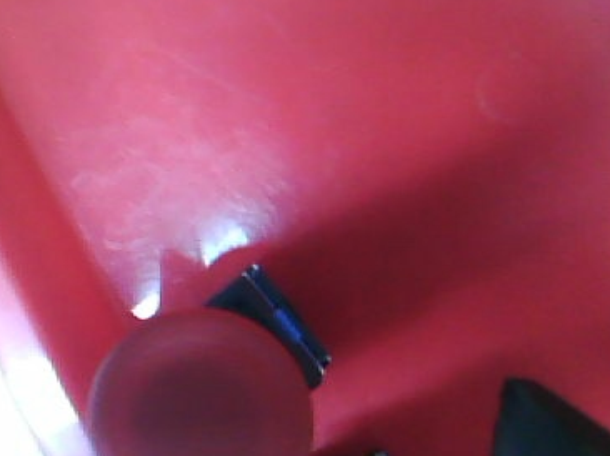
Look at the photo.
[request] What's the distance from my viewpoint to point <439, 310>? Use inches. Answer in JSON.
[reply] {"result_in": 8.2}
[request] What's the distance from my viewpoint to point <515, 300>? Use inches. Answer in JSON.
[reply] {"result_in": 8.2}
[request] What's the distance from my viewpoint to point <579, 238>? Use inches. Answer in JSON.
[reply] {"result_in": 8.1}
[request] What's the distance from my viewpoint to point <514, 75>? Use inches. Answer in JSON.
[reply] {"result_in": 8.0}
[request] What's the distance from my viewpoint to point <147, 95>? Use inches. Answer in JSON.
[reply] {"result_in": 8.0}
[request] What's the distance from my viewpoint to point <514, 368>? Use inches. Answer in JSON.
[reply] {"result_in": 8.2}
